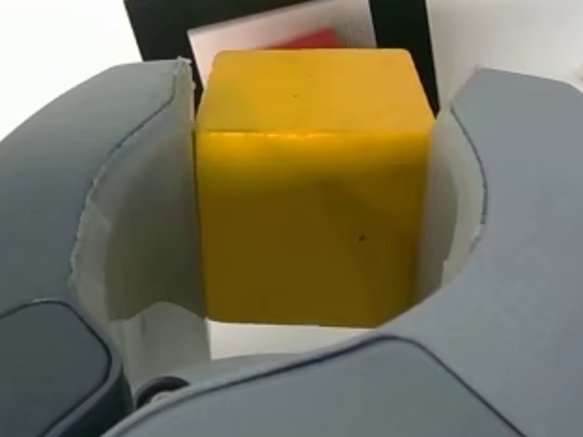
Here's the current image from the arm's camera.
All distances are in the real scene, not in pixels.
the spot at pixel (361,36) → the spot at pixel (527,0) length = 5 cm
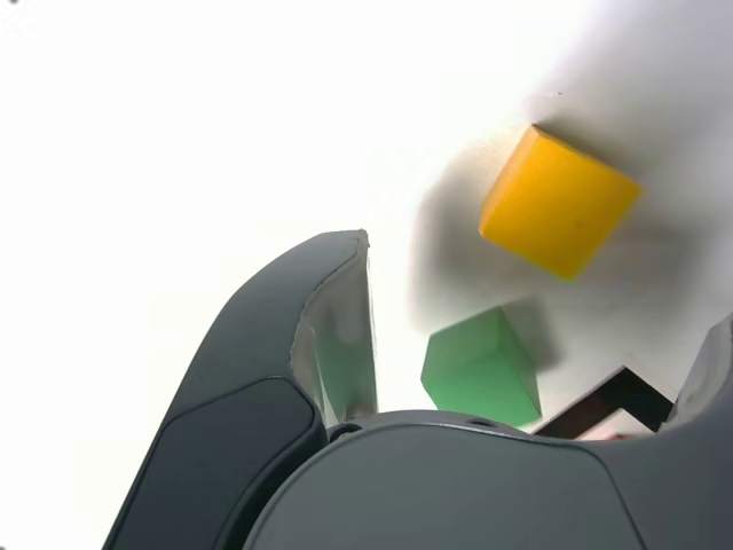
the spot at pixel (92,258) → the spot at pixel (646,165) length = 30 cm
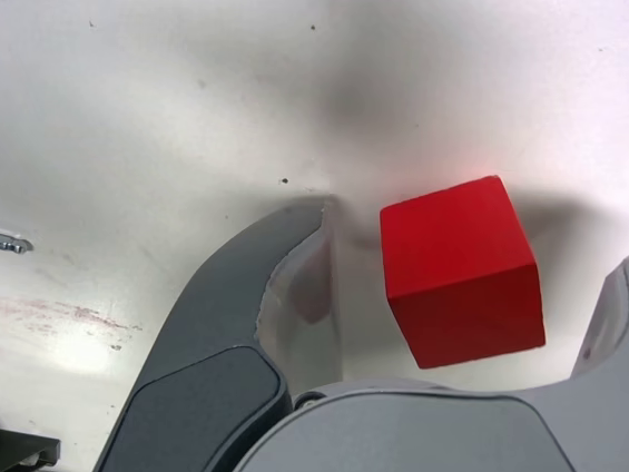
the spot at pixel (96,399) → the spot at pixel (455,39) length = 25 cm
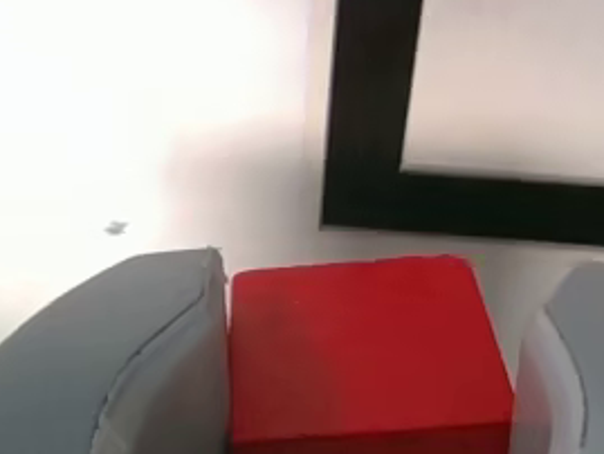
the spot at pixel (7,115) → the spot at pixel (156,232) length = 5 cm
